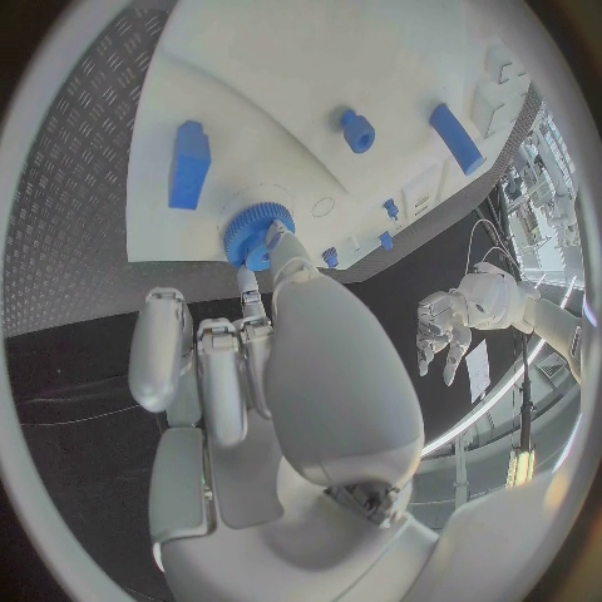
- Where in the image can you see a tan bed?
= tan bed not visible
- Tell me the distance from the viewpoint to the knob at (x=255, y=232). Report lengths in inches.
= 4.6
